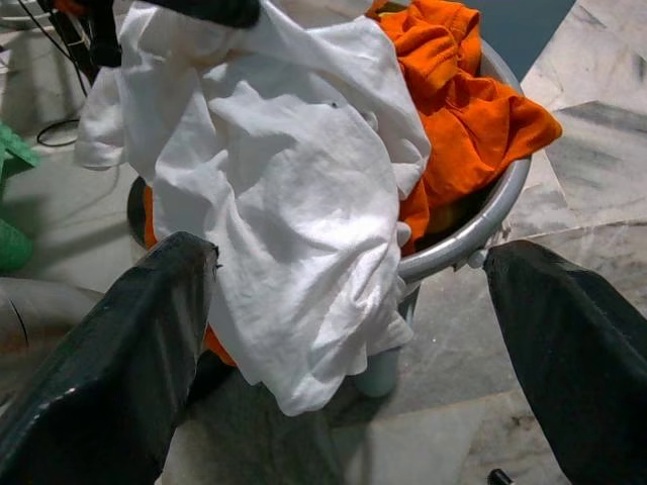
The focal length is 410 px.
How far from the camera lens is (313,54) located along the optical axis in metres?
0.231

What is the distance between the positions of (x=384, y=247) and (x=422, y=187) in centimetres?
9.9

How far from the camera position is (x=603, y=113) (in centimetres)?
105.1

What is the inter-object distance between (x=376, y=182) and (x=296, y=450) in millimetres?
631

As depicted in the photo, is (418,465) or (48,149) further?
(48,149)

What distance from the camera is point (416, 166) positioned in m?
0.285

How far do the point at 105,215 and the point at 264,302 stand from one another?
3.104 feet

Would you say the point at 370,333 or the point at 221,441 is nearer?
the point at 370,333

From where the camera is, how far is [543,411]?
0.251 feet

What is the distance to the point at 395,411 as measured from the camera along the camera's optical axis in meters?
0.744

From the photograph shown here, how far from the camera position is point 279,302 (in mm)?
210

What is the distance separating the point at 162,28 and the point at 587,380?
0.773 ft

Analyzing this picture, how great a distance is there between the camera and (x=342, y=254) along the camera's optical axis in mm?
214

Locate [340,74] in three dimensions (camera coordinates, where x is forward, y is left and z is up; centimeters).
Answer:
(23.8, -1.1, 9.7)

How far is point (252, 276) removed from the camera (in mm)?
209

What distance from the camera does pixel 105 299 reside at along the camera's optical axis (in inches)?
2.69

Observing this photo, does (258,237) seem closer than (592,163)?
Yes

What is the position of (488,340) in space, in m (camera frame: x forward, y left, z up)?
(0.799, -0.326, -0.196)

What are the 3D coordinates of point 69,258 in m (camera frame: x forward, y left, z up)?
(0.951, 0.589, -0.042)

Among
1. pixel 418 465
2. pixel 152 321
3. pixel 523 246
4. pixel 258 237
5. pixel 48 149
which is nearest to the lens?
pixel 152 321

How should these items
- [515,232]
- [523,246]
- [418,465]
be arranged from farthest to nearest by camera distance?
[515,232] → [418,465] → [523,246]

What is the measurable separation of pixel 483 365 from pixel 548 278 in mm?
786

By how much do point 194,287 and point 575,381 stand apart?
7.3 centimetres
